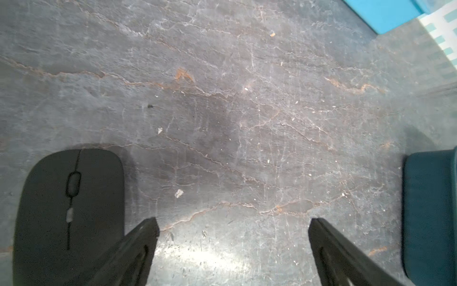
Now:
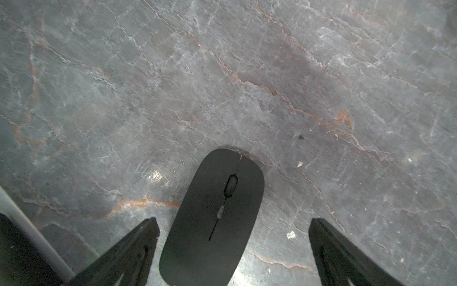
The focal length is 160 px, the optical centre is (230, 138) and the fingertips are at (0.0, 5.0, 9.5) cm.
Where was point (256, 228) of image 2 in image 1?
[140, 208]
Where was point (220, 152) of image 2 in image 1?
[48, 158]
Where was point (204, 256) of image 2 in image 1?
[74, 268]
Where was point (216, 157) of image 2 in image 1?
[44, 165]
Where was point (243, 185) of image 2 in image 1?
[91, 176]
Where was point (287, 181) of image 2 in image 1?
[154, 150]
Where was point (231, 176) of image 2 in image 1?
[71, 174]
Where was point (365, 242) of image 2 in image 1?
[239, 163]
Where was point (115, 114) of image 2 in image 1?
out of view
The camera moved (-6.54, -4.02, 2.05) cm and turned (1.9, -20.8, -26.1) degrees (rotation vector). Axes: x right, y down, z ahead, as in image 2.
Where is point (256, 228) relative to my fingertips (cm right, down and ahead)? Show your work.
Same point in image 1: (140, 208)
Lens distortion: small
Corrected for the turn = (140, 208) rotated by (-1.9, 20.8, 26.1) degrees = (185, 175)
Parallax in x = 185 - 256 = -71 px
Pixels from centre = 185 - 230 = -45 px
Depth = (focal length * move right - pixels from centre * move ahead) / parallax = (160 * (-6.54) - (-45) * 2.05) / (-71) = (-1046.4 - (-92.25)) / (-71) = -954.15 / (-71) = 13.4 cm
Right of the camera: about 2.2 cm
Down from the camera: about 7.0 cm
Offset = (right, down, depth) - fingertips = (2.2, 7.0, 13.4) - (0.0, 5.0, 9.5) = (2.2, 2.0, 3.9) cm
Between the fingers? no
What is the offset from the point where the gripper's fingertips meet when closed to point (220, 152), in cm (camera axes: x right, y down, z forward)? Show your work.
Same point in image 1: (48, 158)
Lens distortion: small
Corrected for the turn = (48, 158) rotated by (-1.9, 20.8, 26.1) degrees = (150, 107)
Parallax in x = 150 - 220 = -70 px
Pixels from centre = 150 - 230 = -80 px
Depth = (focal length * move right - pixels from centre * move ahead) / parallax = (160 * (-6.54) - (-80) * 2.05) / (-70) = (-1046.4 - (-164)) / (-70) = -882.4 / (-70) = 12.6 cm
Right of the camera = (x - centre x) * depth / focal length = (220 - 230) * 12.6 / 160 = -0.8 cm
Down from the camera = (y - centre y) * depth / focal length = (152 - 138) * 12.6 / 160 = 1.1 cm
Offset = (right, down, depth) - fingertips = (-0.8, 1.1, 12.6) - (0.0, 5.0, 9.5) = (-0.8, -3.9, 3.1) cm
Between the fingers? no
